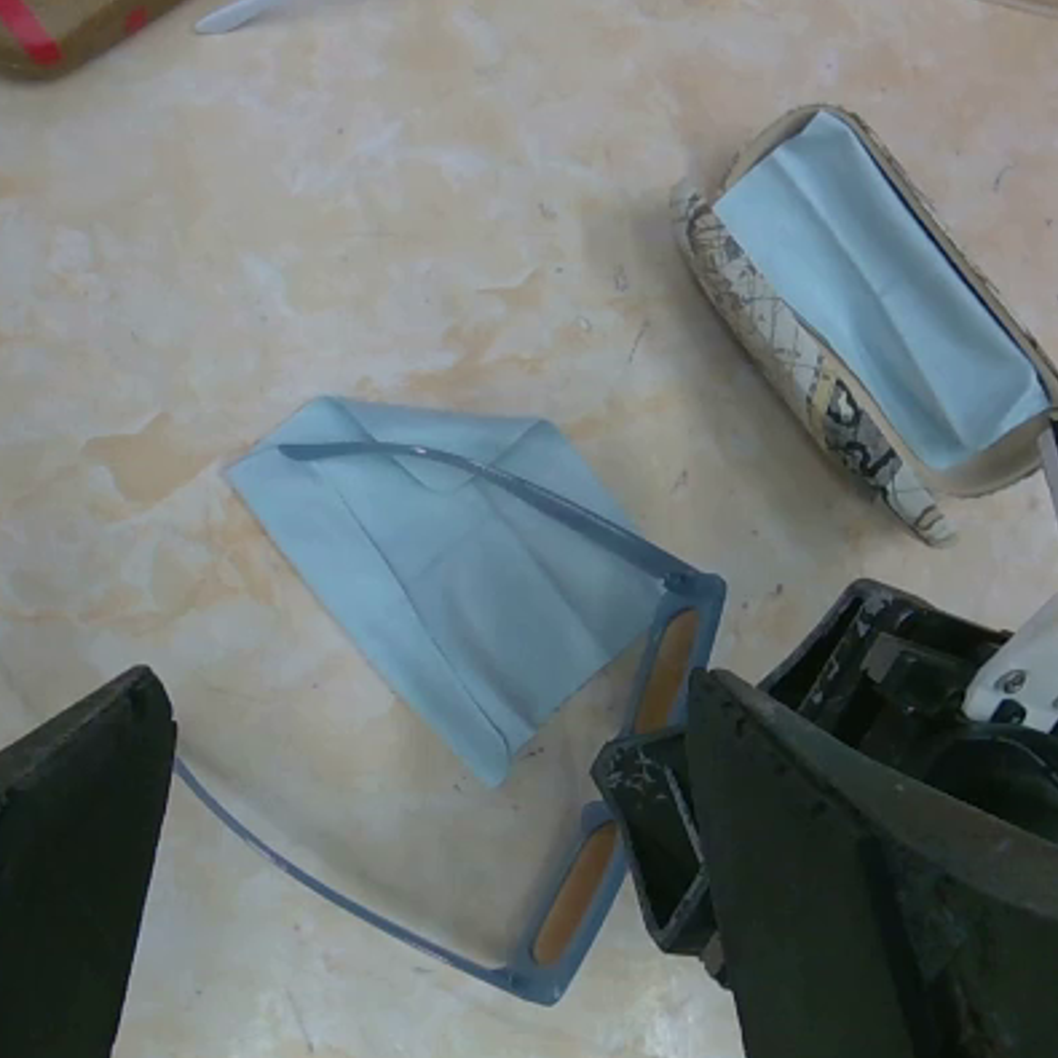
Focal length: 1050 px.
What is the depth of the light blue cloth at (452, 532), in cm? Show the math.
Physical size ≈ 12.9 cm
Opposite edges: (341, 399), (580, 685)
Size in pixels = √((580 − 341)² + (685 − 399)²) = 373 px
Distance from the camera = focal length × physical size ÷ size in pixels = 1050 × 12.9 ÷ 373 = 36.3 cm
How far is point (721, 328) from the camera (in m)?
0.402
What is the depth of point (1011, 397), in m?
0.370
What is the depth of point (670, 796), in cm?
27.8
